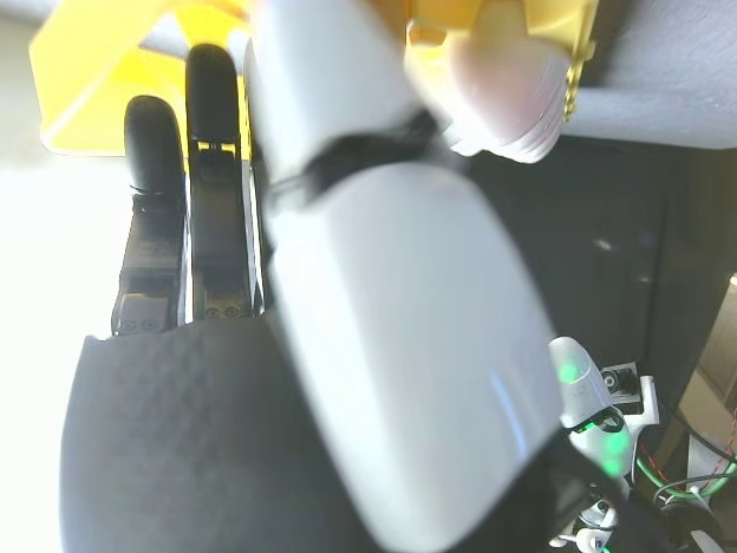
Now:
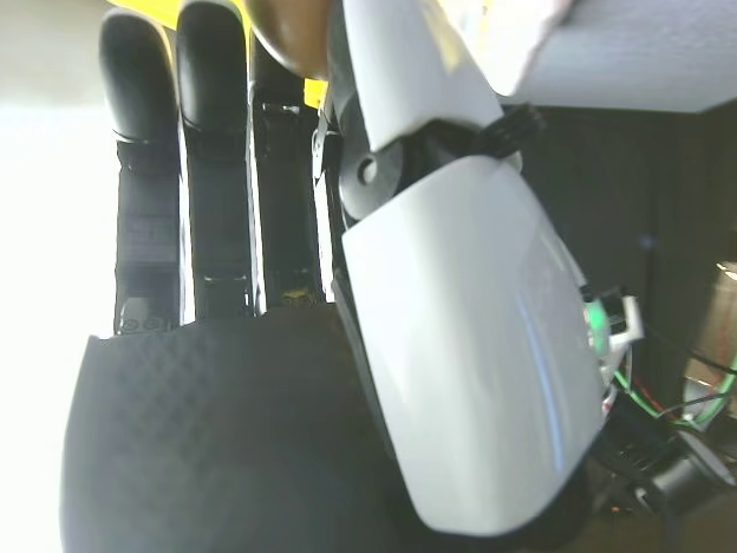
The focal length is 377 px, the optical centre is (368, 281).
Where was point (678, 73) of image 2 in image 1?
[707, 124]
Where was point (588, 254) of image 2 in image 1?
[591, 282]
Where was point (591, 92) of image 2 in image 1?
[607, 129]
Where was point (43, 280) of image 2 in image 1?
[0, 366]
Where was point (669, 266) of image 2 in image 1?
[673, 294]
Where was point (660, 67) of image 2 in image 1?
[689, 120]
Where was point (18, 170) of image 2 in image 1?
out of view
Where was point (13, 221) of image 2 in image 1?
out of view
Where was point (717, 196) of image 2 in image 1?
[726, 225]
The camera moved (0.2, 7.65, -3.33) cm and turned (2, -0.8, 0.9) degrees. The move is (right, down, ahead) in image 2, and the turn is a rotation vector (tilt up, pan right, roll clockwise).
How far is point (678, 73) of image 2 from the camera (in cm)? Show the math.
Match in image 1: (707, 124)
Lens distortion: too large to triangulate
Depth: about 38.6 cm
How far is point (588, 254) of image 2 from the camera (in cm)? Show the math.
Match in image 1: (591, 282)
Lens distortion: small
With the camera's turn undone = (591, 282) rotated by (-2, 0.8, -0.9) degrees = (598, 292)
Shift in y = 292 - 254 = 38 px
Pixels from centre = 292 - 281 = 11 px
Depth = (focal length * move down - pixels from centre * move ahead) / shift = (377 * 7.65 - 11 * (-3.33)) / 38 = (2884.05 - (-36.63)) / 38 = 2920.68 / 38 = 76.9 cm
